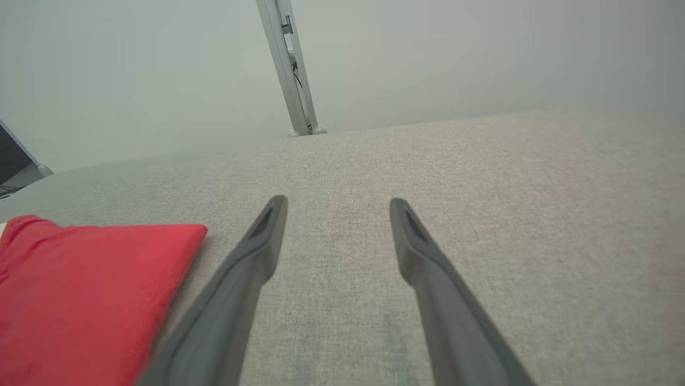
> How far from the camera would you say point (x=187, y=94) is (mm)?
Maybe 668 mm.
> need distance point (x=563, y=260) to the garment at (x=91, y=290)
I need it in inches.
Somewhere around 12.5 in.
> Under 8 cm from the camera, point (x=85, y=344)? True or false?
false
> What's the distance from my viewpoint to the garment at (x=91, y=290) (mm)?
That's 175 mm.
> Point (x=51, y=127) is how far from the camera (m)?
Somewhere near 0.771 m.
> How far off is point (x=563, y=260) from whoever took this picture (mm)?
Its depth is about 163 mm.
